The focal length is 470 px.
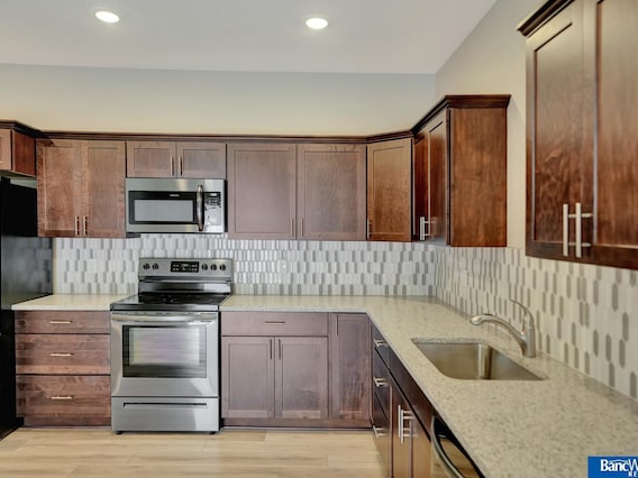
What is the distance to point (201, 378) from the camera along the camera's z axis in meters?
3.20

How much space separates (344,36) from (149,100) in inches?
67.2

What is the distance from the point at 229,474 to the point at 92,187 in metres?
2.22

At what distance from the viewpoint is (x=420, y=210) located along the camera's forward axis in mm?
3092

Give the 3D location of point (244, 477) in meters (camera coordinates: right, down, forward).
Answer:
(-0.43, 1.38, 2.68)

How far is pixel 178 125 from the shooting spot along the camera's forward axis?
12.5ft

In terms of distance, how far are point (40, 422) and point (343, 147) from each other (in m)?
2.96

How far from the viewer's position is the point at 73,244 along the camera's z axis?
3.77 metres

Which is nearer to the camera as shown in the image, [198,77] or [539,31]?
[539,31]

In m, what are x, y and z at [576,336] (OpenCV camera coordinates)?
(1.04, 0.39, 1.91)

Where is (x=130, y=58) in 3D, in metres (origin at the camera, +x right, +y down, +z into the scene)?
(-1.45, -1.39, 3.56)

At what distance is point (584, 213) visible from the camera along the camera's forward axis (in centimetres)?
125

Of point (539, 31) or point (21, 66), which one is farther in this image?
point (21, 66)

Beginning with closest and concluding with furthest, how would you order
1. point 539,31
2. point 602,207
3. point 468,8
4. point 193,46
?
point 602,207
point 539,31
point 468,8
point 193,46

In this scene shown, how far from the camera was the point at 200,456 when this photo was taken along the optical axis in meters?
2.92

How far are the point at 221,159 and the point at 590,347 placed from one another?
265cm

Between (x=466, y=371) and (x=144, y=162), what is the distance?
263 cm

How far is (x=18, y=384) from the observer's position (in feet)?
10.5

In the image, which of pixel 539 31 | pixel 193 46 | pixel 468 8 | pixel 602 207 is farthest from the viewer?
pixel 193 46

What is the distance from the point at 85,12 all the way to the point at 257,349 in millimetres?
2411

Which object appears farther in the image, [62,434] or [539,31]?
[62,434]

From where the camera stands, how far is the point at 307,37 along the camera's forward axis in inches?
124

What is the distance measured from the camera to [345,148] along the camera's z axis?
354 centimetres
